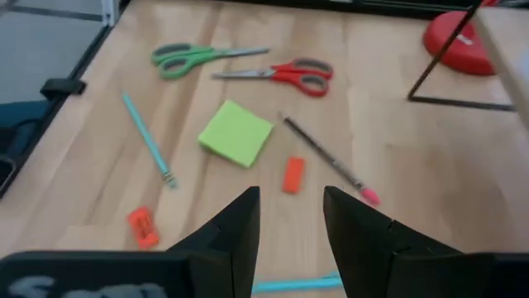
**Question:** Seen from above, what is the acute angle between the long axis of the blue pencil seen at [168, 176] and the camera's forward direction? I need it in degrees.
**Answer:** 36

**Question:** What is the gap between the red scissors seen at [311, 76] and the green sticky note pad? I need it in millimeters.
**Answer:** 64

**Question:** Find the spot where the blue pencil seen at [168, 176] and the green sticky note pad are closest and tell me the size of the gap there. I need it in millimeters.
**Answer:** 49

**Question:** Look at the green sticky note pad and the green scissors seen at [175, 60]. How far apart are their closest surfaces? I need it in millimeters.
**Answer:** 95

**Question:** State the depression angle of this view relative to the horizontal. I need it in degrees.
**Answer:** 59

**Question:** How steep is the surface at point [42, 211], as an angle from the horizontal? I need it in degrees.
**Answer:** 0

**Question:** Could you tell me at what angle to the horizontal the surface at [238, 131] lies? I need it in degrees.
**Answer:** 11

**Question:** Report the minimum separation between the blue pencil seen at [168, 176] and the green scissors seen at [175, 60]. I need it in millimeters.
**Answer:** 58

